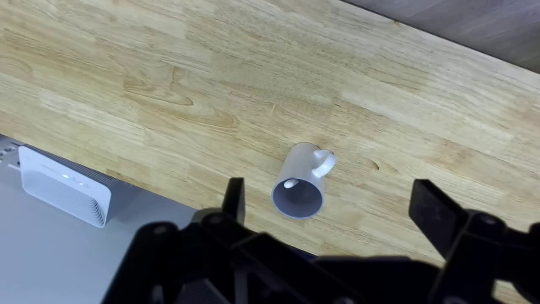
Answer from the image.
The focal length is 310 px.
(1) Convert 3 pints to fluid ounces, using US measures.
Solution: Three US pints is 48 US fluid ounces.
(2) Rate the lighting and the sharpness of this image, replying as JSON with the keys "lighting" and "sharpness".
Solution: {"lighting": "bright and fairly even", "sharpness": "slightly soft"}
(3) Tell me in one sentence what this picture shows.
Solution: A pale mug lies on its side on a light wooden surface, with dark gripper parts along the bottom edge and a white device at the lower left.
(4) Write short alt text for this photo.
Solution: A mug tipped over on a wooden tabletop, seen from above a black gripper.
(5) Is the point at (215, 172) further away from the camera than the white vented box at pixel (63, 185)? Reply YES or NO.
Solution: NO.
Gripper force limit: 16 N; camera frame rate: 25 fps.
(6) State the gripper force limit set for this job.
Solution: 16 N
